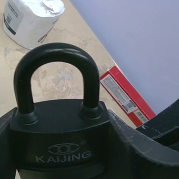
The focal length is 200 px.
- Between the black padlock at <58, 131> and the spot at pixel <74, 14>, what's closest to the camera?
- The black padlock at <58, 131> is closer.
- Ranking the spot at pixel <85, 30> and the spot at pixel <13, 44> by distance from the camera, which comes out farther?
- The spot at pixel <85, 30> is the more distant one.
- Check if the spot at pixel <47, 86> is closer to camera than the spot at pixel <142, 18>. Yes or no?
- yes
